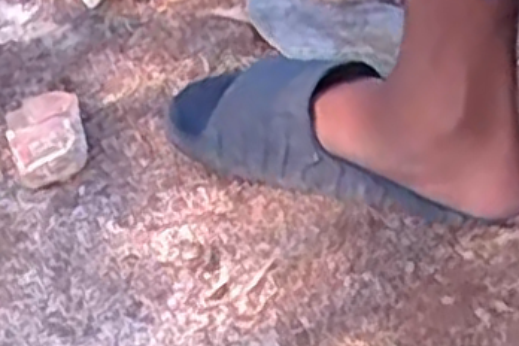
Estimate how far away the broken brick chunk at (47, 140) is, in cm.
78.7
